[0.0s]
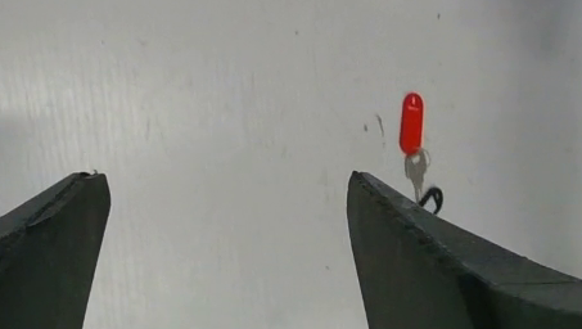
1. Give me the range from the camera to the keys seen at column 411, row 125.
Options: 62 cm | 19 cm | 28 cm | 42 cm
42 cm
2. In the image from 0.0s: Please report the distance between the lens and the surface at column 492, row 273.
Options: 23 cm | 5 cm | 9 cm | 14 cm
9 cm
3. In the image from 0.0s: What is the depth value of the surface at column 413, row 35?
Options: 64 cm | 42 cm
42 cm
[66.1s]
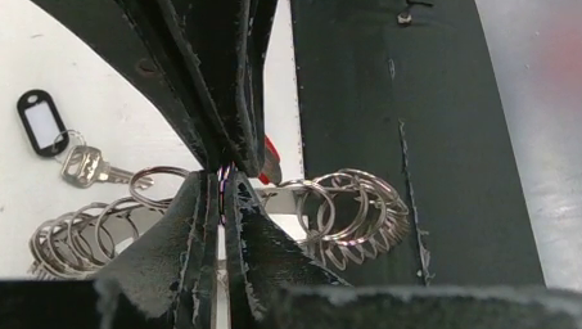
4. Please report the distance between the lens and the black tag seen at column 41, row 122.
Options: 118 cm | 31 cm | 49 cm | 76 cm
31 cm
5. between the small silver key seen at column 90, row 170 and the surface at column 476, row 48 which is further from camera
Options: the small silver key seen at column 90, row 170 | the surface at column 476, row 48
the surface at column 476, row 48
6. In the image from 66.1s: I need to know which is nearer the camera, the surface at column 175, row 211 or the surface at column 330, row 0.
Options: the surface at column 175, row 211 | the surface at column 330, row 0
the surface at column 175, row 211
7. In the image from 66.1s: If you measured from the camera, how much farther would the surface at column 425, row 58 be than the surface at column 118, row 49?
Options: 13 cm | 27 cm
27 cm
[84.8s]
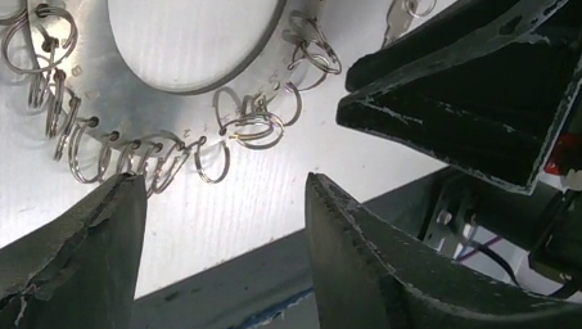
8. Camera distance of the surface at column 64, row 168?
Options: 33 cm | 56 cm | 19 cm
19 cm
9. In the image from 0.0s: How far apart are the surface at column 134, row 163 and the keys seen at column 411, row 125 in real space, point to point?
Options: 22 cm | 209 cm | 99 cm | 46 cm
22 cm
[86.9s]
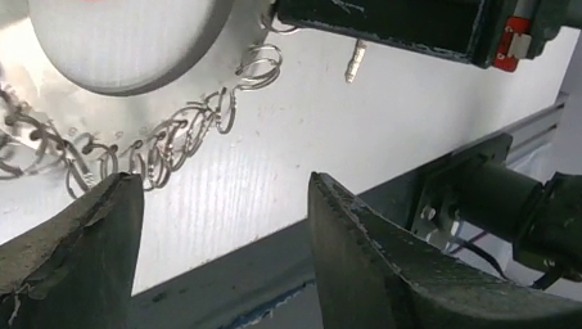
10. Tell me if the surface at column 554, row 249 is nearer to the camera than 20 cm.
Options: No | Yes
No
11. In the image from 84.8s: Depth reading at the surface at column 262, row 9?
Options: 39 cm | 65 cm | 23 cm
23 cm
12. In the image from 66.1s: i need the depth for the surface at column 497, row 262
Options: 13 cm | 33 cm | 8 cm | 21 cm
33 cm
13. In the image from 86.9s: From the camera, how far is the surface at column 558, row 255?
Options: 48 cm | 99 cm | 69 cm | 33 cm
48 cm
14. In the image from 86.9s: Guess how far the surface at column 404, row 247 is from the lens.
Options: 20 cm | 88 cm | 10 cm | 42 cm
10 cm
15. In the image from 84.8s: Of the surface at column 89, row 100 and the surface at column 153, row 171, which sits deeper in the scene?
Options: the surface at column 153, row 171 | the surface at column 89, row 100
the surface at column 153, row 171
